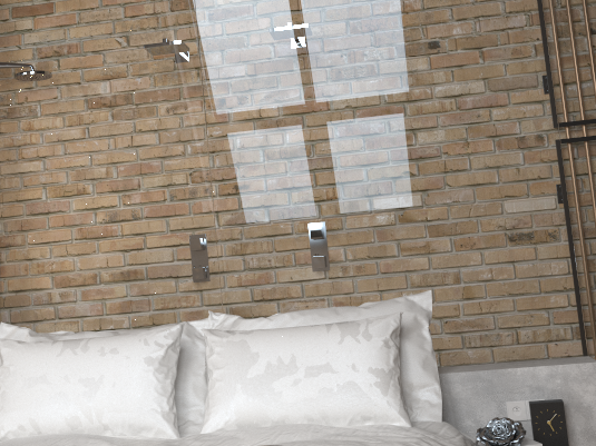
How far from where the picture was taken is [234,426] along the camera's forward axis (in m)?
3.41

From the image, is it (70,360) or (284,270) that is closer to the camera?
(70,360)

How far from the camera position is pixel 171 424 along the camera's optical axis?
3.45 metres

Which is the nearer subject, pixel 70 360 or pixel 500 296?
pixel 70 360

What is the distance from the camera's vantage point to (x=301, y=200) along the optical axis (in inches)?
159

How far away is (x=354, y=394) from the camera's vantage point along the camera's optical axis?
3365mm

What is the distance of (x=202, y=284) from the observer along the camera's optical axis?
161 inches

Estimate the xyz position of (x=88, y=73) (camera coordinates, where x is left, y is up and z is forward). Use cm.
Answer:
(90, 64, 416)

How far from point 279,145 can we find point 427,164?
0.61m

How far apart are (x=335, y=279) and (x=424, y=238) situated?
393mm

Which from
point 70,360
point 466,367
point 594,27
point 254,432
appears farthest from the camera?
point 594,27

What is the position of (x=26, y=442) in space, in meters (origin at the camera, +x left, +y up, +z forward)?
(0.92, -0.74, 3.35)

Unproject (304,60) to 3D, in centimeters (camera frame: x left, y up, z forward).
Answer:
(-3, 67, 406)

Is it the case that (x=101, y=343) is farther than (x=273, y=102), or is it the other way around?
(x=273, y=102)

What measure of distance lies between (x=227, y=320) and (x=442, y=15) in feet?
4.94

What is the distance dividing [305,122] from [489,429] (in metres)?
1.40

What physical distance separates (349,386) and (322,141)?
1.11 meters

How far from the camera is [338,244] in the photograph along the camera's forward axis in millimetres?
4027

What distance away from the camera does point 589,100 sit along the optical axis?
4.89m

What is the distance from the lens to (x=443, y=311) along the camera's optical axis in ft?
13.0

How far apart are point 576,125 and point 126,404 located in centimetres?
267

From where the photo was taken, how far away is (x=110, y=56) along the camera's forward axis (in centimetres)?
415

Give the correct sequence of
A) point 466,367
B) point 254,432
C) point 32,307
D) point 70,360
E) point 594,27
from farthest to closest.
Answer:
1. point 594,27
2. point 32,307
3. point 466,367
4. point 70,360
5. point 254,432
